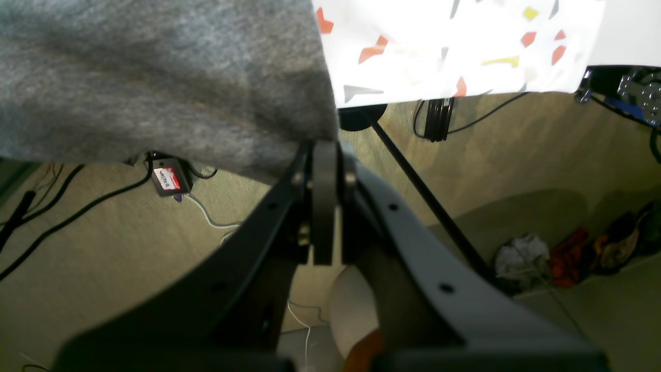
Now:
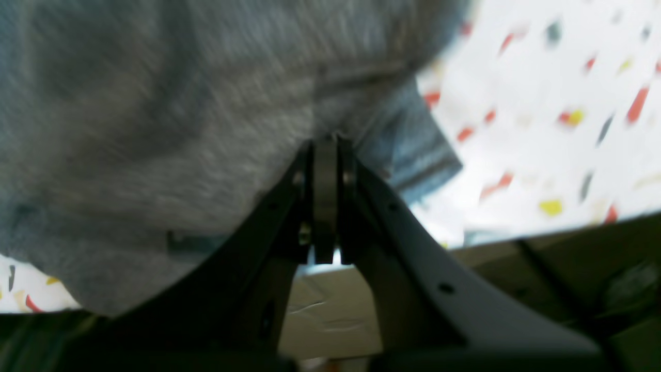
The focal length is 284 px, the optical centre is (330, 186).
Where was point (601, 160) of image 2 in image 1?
[456, 47]
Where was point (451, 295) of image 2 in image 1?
on the gripper
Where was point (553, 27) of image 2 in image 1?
out of view
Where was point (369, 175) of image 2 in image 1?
on the gripper
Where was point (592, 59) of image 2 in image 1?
out of view
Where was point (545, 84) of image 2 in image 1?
out of view
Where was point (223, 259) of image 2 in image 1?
on the gripper
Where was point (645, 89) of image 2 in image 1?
out of view
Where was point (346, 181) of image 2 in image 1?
on the gripper
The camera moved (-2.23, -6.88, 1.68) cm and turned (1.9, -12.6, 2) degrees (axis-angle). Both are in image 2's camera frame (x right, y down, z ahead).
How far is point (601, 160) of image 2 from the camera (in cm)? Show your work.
In image 1: (456, 47)
Lens distortion: small
Corrected for the turn = (456, 47) rotated by (-1.9, 12.6, -2) degrees = (531, 35)
Shift in y = 35 - 160 = -125 px
Pixels from centre = 35 - 186 = -151 px
Depth = (focal length * move down - pixels from centre * move ahead) / shift = (284 * (-6.88) - (-151) * 1.68) / (-125) = (-1953.92 - (-253.68)) / (-125) = -1700.24 / (-125) = 13.6 cm
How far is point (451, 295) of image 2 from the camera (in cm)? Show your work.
In image 1: it moves with the camera, so can't triangulate
Estimated depth ~ 5.6 cm
